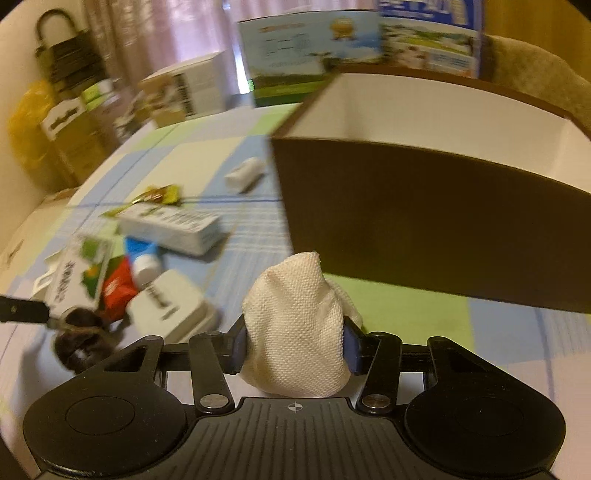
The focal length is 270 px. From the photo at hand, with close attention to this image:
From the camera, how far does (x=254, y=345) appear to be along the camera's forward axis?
119mm

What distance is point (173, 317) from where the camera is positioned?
0.604 feet

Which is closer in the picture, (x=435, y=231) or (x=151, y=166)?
(x=435, y=231)

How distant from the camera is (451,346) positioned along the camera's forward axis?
0.259ft

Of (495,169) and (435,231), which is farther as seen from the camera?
(435,231)

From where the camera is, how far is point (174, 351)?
84 mm

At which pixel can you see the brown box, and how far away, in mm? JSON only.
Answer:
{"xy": [425, 218], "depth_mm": 154}

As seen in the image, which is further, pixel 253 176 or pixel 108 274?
pixel 253 176

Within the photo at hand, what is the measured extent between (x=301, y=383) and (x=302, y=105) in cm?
19.1

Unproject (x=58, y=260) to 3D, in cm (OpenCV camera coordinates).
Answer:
(-28.9, 0.6, 24.5)

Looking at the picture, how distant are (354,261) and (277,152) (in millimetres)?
100

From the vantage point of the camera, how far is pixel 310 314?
11.7 cm

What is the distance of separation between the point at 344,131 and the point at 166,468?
37.9 centimetres

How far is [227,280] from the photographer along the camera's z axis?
24.0 cm

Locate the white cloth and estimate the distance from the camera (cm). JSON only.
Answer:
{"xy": [296, 328], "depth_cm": 11.6}

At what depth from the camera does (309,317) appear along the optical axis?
117 mm

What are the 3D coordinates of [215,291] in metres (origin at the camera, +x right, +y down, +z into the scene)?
(-0.069, 0.031, 0.233)

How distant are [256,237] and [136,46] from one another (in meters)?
1.83

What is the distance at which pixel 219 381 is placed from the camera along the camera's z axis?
0.216 feet
